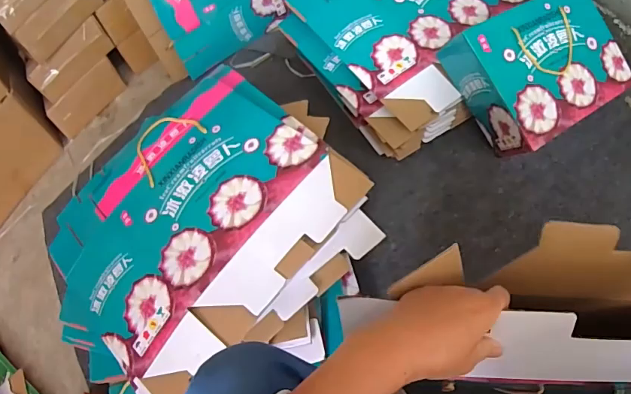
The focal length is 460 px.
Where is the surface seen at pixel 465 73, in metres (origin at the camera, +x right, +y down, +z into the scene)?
(0.274, -0.247, 0.848)

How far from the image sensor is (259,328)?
64.0 centimetres

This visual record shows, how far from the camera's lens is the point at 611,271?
33.4 centimetres

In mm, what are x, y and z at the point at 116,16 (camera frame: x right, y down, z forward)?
(-599, -518, 1165)

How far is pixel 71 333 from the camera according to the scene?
76.2 cm

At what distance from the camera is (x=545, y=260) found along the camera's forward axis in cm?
34.5

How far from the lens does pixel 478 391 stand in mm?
661

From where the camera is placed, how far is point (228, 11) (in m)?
1.209

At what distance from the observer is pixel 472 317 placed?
1.002ft

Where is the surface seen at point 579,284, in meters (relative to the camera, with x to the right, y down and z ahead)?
(0.223, 0.071, 0.343)

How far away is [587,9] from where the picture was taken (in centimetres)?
78.3

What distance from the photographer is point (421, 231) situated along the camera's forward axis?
0.851m
